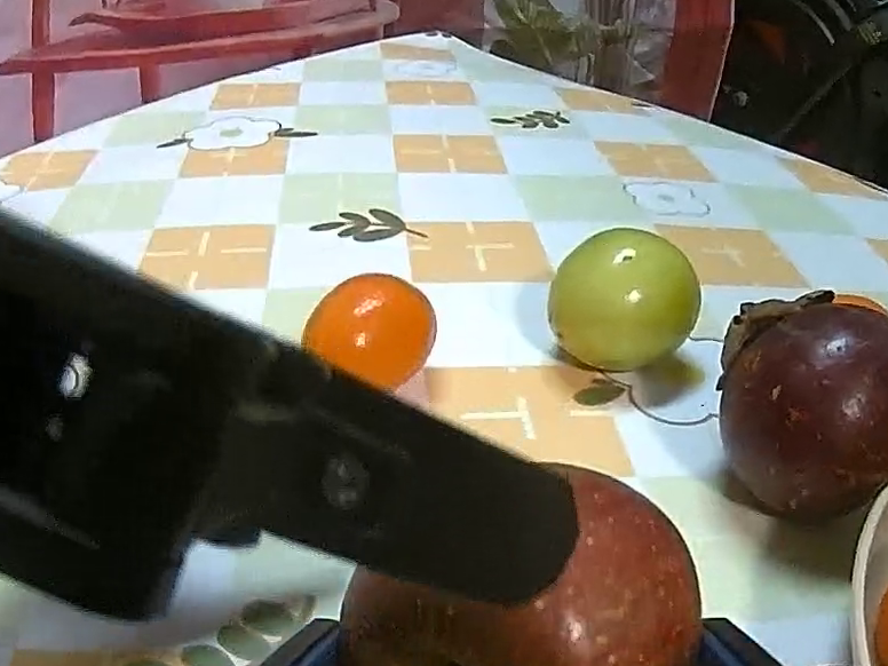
(1) Of the small orange @ [371, 328] and the green apple, how many sit further right in the photo than the green apple: one or none?
Solution: none
(2) Starting at the small orange @ [371, 328] in the picture, which horizontal direction leads away from the green apple, left or right?
Solution: left
